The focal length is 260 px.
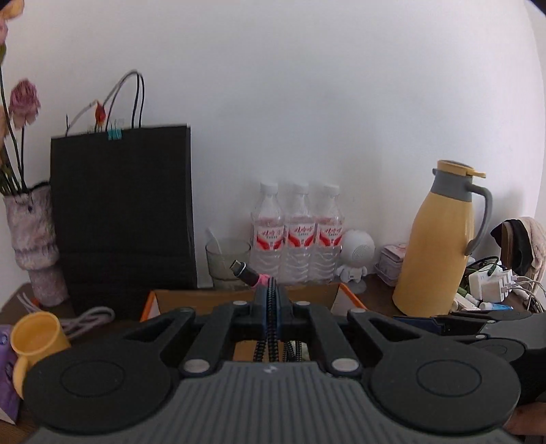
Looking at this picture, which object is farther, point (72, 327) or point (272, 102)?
point (272, 102)

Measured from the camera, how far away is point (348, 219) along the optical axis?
1.866 ft

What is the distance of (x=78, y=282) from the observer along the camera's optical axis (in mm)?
361

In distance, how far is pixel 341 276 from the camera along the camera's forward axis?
566 mm

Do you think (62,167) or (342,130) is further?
(342,130)

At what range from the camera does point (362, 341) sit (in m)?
0.08

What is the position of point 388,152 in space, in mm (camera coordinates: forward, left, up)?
(536, -273, 179)

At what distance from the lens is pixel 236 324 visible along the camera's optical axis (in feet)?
0.31

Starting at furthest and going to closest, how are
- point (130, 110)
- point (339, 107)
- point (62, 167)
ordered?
1. point (339, 107)
2. point (130, 110)
3. point (62, 167)

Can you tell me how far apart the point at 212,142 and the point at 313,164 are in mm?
206

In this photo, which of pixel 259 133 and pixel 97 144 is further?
pixel 259 133

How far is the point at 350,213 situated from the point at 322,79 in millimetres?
303

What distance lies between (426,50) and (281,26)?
40.4cm

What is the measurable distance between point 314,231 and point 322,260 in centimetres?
6.7

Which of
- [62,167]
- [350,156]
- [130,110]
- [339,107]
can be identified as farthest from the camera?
[350,156]

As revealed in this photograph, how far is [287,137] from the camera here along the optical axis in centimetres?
47.7

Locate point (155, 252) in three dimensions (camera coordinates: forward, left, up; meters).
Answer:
(0.378, 0.186, -0.038)

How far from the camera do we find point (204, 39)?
37.5cm

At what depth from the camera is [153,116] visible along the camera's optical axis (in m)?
0.41

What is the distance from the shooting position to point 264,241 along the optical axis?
0.48 metres

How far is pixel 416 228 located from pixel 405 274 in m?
0.10

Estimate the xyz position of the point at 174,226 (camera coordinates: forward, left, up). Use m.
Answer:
(0.369, 0.147, 0.004)

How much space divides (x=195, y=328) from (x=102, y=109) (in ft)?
1.38
